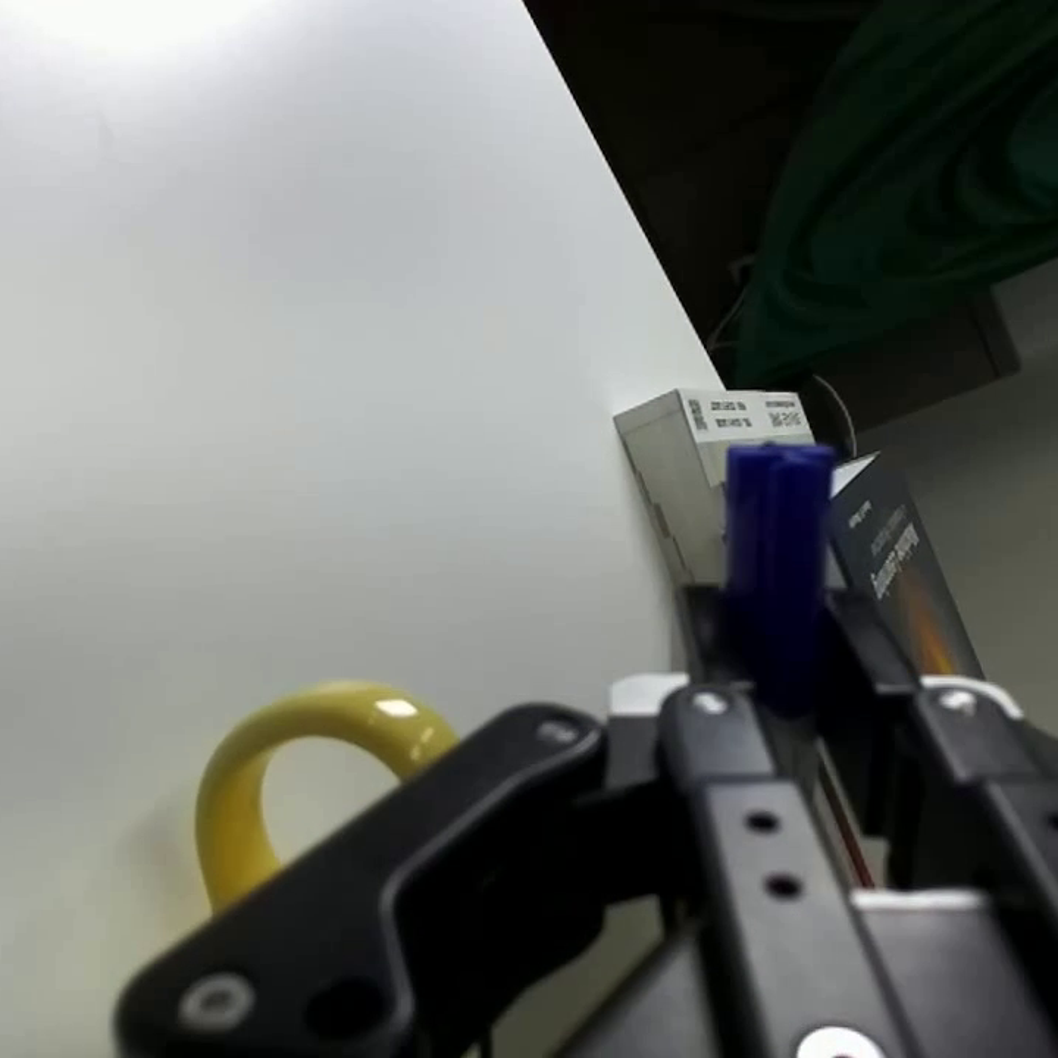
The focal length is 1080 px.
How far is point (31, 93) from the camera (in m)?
0.255
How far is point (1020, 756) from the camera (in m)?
0.117
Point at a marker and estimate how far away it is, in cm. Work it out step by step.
Location: (776, 542)
Opposite edges: (728, 575), (823, 580)
Size in the image = √((823 − 728)² + (580 − 575)²) = 95 px
Actual size ≈ 1.3 cm
Depth = focal length × actual size ÷ size in the image = 1080 × 1.3 ÷ 95 = 14.8 cm
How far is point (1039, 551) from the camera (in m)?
2.412
